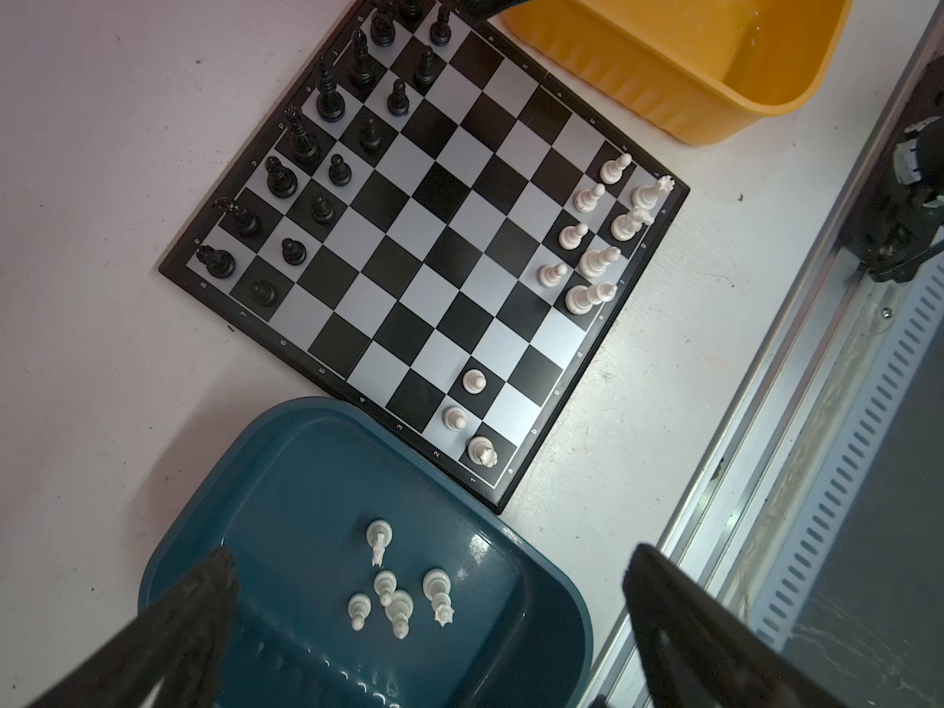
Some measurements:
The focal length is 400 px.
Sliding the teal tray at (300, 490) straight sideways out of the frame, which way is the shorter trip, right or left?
Left
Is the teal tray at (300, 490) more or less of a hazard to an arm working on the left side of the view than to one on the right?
More
